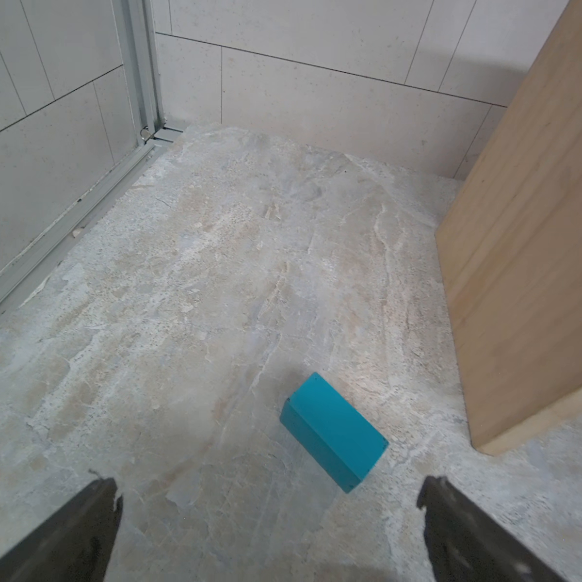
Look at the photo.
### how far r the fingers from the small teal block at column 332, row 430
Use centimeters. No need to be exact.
7 cm.

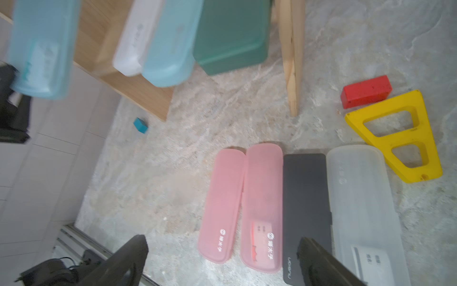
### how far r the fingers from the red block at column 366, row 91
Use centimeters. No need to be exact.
33 cm.

